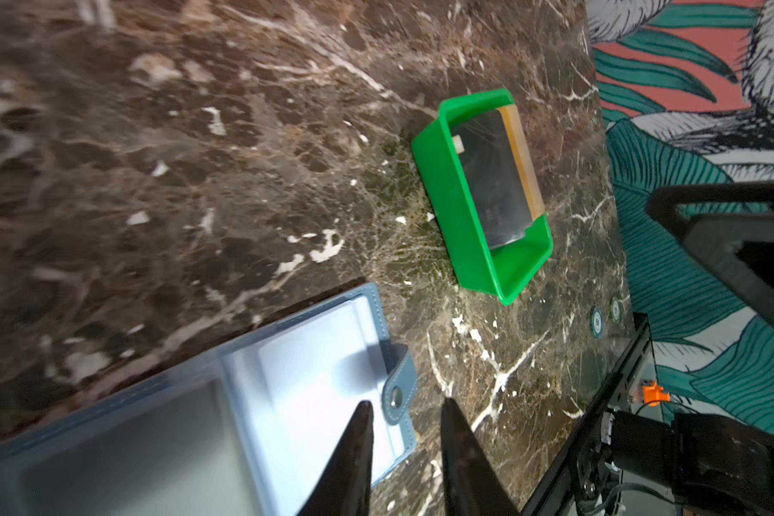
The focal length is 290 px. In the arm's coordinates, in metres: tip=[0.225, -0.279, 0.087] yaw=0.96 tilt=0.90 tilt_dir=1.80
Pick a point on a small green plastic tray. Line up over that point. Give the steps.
Small green plastic tray: pixel (494, 280)
Spot straight below the gripper: (313, 375)
Offset right in the image ≈ 0.104 m
Offset up in the image ≈ 0.046 m
Image right, in the arm's axes = (cos(yaw), sin(yaw)) = (cos(0.96), sin(0.96)) = (0.574, 0.819)
Image up, in the arm's axes = (-sin(yaw), cos(yaw)) = (-0.819, 0.574)
Move = offset right · image right + offset up · image up = 0.104 · (0.574, 0.819) + 0.046 · (-0.819, 0.574) = (0.022, 0.112) m
Goal = tip + move = (0.225, -0.279) + (0.022, 0.112) = (0.247, -0.167) m
Length of the move = √(0.022² + 0.112²) = 0.114 m
Lined up to begin with (within 0.02 m)? 0.114 ≥ 0.02, so no
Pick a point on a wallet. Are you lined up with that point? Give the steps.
Wallet: pixel (219, 437)
Spot straight below the gripper: (313, 375)
Offset right in the image ≈ -0.040 m
Offset up in the image ≈ -0.017 m
Image right, in the arm's axes = (cos(yaw), sin(yaw)) = (cos(0.96), sin(0.96)) = (0.574, 0.819)
Image up, in the arm's axes = (-sin(yaw), cos(yaw)) = (-0.819, 0.574)
Move = offset right · image right + offset up · image up = -0.040 · (0.574, 0.819) + (-0.017) · (-0.819, 0.574) = (-0.009, -0.043) m
Goal = tip + move = (0.225, -0.279) + (-0.009, -0.043) = (0.216, -0.322) m
Length of the move = √((-0.009)² + (-0.043)²) = 0.044 m
Lined up (within 0.02 m)? 0.044 ≥ 0.02, so no
